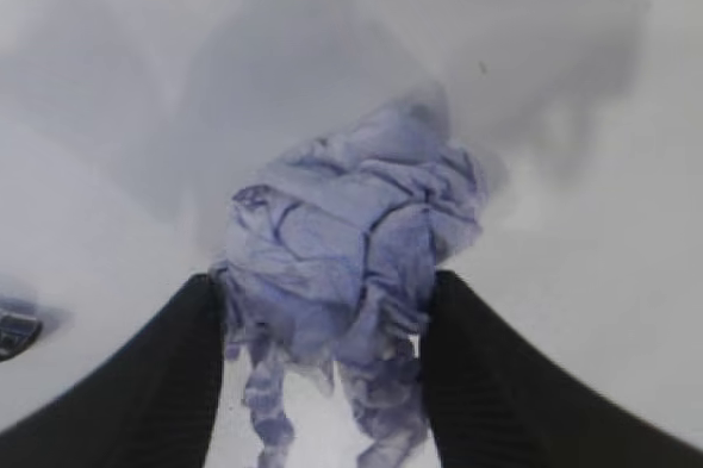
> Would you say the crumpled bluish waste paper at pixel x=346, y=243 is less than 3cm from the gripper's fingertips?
yes
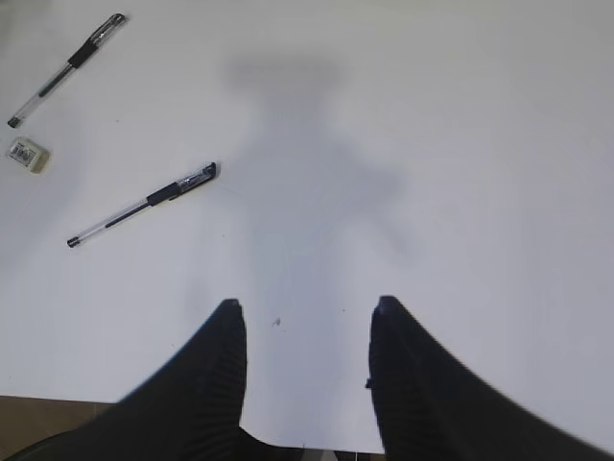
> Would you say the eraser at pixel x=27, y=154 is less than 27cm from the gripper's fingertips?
no
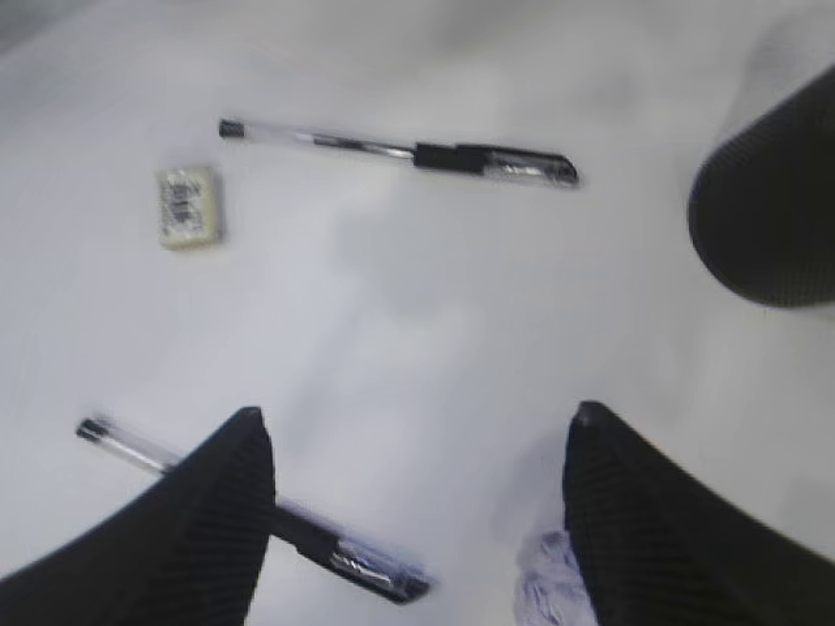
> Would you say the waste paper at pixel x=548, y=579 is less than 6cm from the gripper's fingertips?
no
